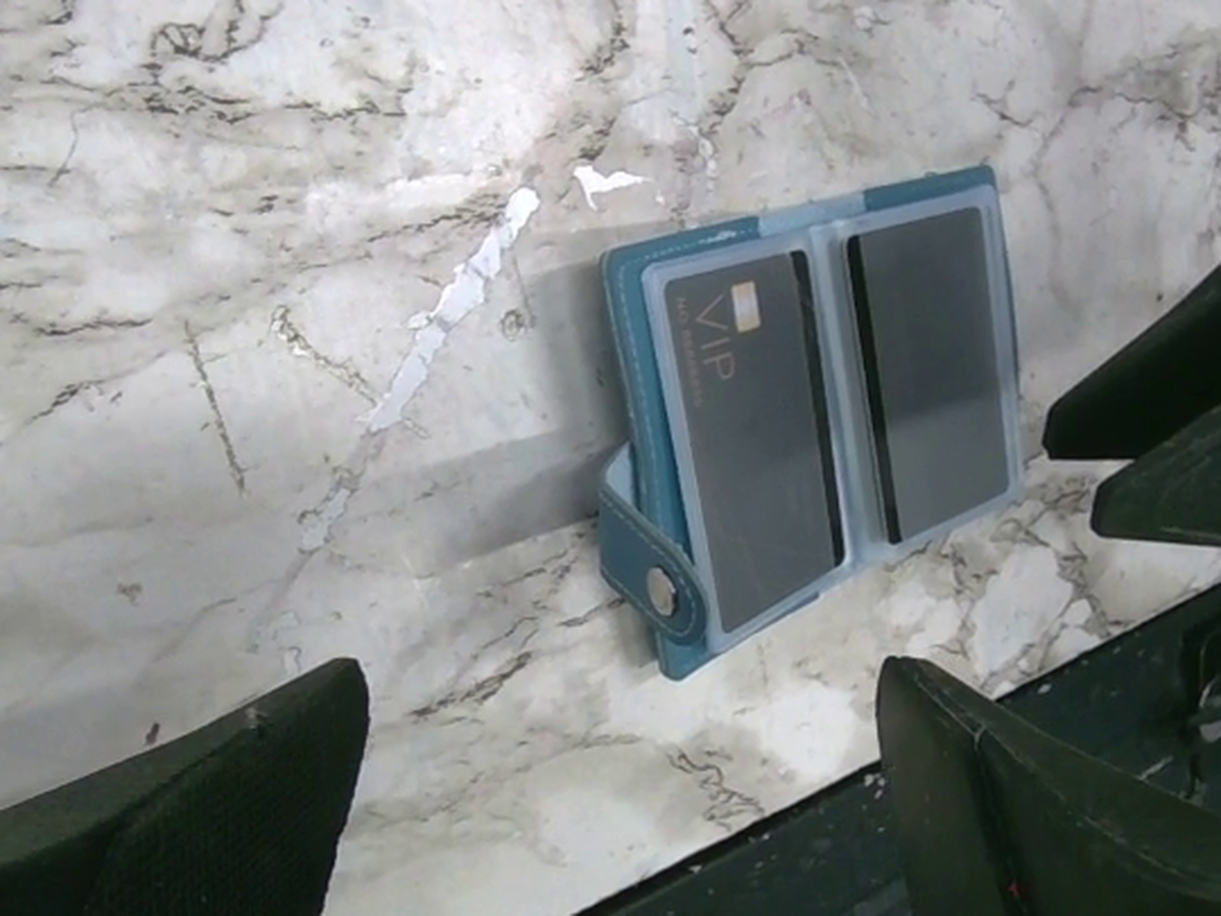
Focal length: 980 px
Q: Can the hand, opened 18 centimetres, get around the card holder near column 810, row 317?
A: yes
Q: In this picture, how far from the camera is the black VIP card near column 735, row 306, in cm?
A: about 23.2 centimetres
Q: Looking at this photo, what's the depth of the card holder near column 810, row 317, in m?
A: about 0.252 metres
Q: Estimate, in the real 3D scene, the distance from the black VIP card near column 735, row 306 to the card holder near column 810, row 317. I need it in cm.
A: about 2.8 centimetres
